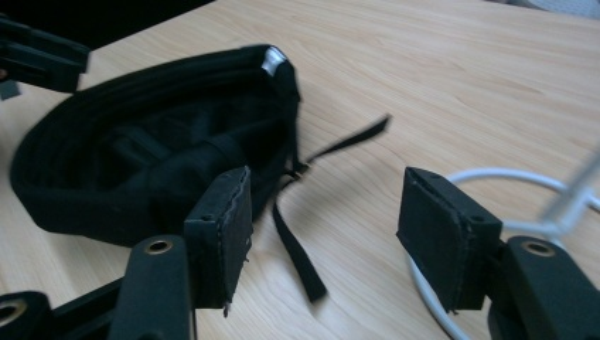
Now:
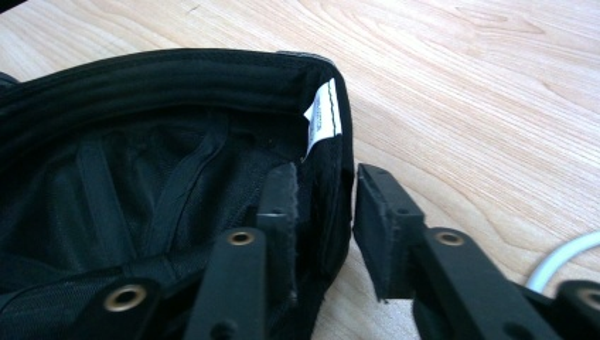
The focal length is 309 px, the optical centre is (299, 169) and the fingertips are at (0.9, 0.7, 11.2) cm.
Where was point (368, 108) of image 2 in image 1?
[342, 108]
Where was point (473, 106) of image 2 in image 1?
[410, 108]
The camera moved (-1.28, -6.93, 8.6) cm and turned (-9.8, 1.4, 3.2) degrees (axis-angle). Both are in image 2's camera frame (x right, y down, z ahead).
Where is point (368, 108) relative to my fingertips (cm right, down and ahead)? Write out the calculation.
Match in image 1: (342, 108)
Lens distortion: small
With the camera's turn undone = (342, 108) rotated by (9.8, -1.4, -3.2) degrees = (331, 49)
Shift in y = 49 - 108 = -59 px
Pixels from centre = 49 - 169 = -120 px
Depth = (focal length * move down - pixels from centre * move ahead) / shift = (309 * (-6.93) - (-120) * 8.6) / (-59) = (-2141.37 - (-1032)) / (-59) = -1109.37 / (-59) = 18.8 cm
Right of the camera = (x - centre x) * depth / focal length = (368 - 299) * 18.8 / 309 = 4.2 cm
Down from the camera = (y - centre y) * depth / focal length = (108 - 169) * 18.8 / 309 = -3.7 cm
Offset = (right, down, depth) - fingertips = (4.2, -3.7, 18.8) - (0.9, 0.7, 11.2) = (3.3, -4.4, 7.6) cm
Between the fingers? no
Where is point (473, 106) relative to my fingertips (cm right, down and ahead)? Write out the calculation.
Match in image 1: (410, 108)
Lens distortion: small
With the camera's turn undone = (410, 108) rotated by (9.8, -1.4, -3.2) degrees = (402, 45)
Shift in x = 402 - 473 = -71 px
Pixels from centre = 402 - 299 = 103 px
Depth = (focal length * move right - pixels from centre * move ahead) / shift = (309 * (-1.28) - 103 * 8.6) / (-71) = (-395.52 - 885.8) / (-71) = -1281.32 / (-71) = 18.0 cm
Right of the camera = (x - centre x) * depth / focal length = (473 - 299) * 18.0 / 309 = 10.1 cm
Down from the camera = (y - centre y) * depth / focal length = (106 - 169) * 18.0 / 309 = -3.7 cm
Offset = (right, down, depth) - fingertips = (10.1, -3.7, 18.0) - (0.9, 0.7, 11.2) = (9.2, -4.4, 6.8) cm
Between the fingers? no
